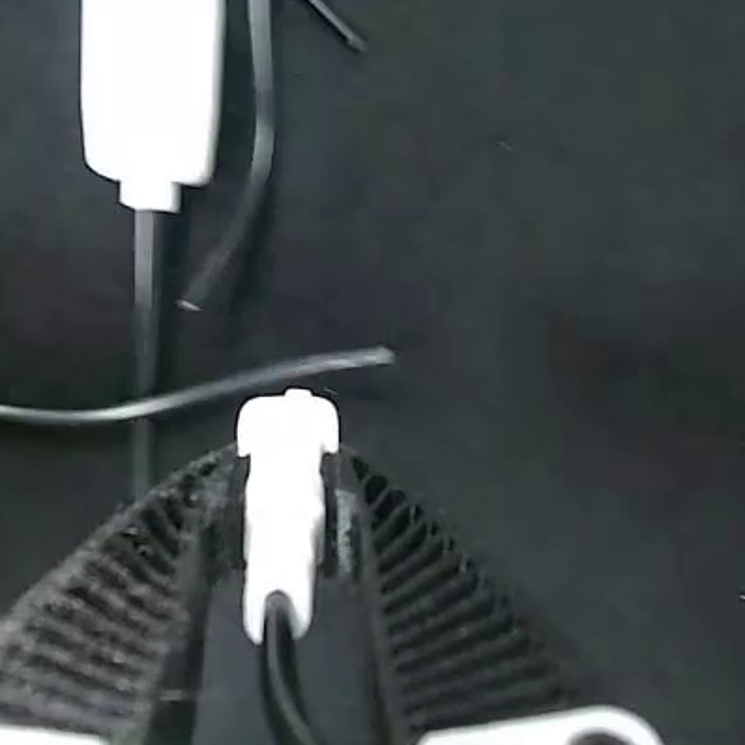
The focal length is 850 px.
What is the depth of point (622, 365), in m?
0.242
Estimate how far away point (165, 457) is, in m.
0.238
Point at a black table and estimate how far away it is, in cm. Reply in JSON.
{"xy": [639, 203], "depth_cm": 23.7}
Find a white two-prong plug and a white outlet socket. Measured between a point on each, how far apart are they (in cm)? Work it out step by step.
White two-prong plug: at (285, 528), depth: about 12.2 cm
White outlet socket: at (154, 73), depth: about 21.0 cm
Gap across the image: about 10.1 cm
Depth gap = 21.0 - 12.2 = 8.8 cm
Distance = sqrt(gap across the image^2 + depth gap^2) = sqrt(10.1^2 + 8.8^2) = 13.4 cm
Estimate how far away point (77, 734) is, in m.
0.079
